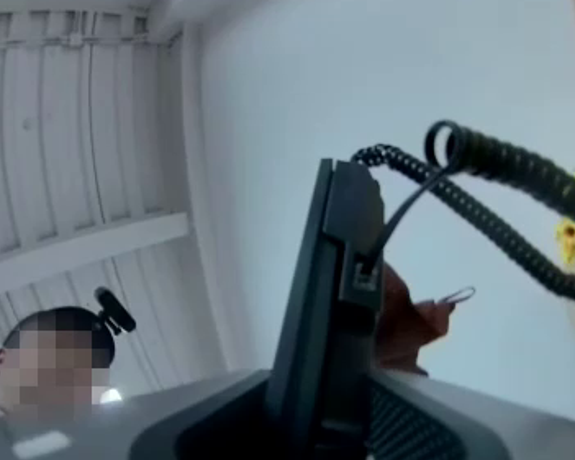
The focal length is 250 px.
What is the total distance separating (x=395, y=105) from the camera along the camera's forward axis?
726 mm

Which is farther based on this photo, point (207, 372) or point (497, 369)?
point (207, 372)

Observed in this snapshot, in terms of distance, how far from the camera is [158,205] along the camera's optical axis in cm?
173.1

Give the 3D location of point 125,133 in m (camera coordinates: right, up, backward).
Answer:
(-1.085, 0.655, -1.493)

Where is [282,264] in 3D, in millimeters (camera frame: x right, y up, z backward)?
(-27, -174, -1250)

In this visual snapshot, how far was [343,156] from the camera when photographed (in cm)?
89.7

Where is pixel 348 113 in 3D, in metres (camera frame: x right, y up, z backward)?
(0.211, 0.427, -0.847)

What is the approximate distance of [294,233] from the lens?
1.15m

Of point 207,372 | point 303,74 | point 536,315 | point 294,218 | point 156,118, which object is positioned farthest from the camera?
point 207,372

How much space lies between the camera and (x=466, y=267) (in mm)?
663

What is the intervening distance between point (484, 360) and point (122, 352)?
2.21 meters

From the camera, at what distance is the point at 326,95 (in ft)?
2.92

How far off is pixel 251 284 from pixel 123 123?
1.36m

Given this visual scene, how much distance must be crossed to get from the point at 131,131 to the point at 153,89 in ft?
1.13

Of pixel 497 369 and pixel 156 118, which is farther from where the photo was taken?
pixel 156 118

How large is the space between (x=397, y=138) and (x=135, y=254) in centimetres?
174.7

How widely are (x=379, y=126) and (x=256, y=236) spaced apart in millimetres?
834

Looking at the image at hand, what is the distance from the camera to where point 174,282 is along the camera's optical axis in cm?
185.3

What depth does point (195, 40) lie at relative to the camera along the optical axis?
134.3 cm

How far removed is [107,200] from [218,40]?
1.19 m

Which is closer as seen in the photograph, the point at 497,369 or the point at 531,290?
the point at 531,290

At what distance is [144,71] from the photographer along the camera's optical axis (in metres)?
1.50

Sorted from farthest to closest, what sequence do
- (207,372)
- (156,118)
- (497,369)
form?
1. (207,372)
2. (156,118)
3. (497,369)
